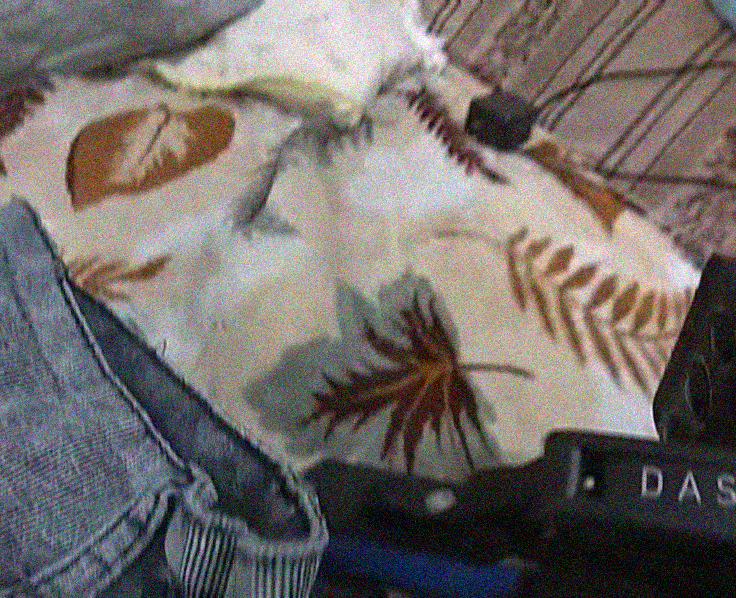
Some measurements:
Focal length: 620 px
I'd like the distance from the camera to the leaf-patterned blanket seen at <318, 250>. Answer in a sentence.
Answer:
The depth of the leaf-patterned blanket seen at <318, 250> is 30.2 cm.
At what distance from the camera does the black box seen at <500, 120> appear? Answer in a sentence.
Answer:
The estimated depth of the black box seen at <500, 120> from the camera is 51.0 cm.
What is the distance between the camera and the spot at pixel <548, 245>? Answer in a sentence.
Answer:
The distance between the lens and the spot at pixel <548, 245> is 40.6 cm.
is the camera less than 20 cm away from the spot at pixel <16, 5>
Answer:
no
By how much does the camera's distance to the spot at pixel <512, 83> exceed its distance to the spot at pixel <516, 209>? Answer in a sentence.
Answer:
The difference in camera distance, the spot at pixel <512, 83> minus the spot at pixel <516, 209>, is 17.3 cm.
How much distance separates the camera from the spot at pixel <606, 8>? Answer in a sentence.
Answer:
The estimated depth of the spot at pixel <606, 8> from the camera is 54.7 cm.
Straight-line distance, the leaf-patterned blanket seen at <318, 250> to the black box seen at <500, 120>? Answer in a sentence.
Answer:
A string stretched from the leaf-patterned blanket seen at <318, 250> to the black box seen at <500, 120> would measure 28.4 cm.
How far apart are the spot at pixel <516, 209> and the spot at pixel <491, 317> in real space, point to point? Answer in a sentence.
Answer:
The distance from the spot at pixel <516, 209> to the spot at pixel <491, 317> is 13.3 cm.
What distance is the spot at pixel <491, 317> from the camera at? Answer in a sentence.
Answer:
In camera coordinates, the spot at pixel <491, 317> has a depth of 33.1 cm.
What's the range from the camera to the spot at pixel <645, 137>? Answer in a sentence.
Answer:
The depth at the spot at pixel <645, 137> is 51.3 cm.
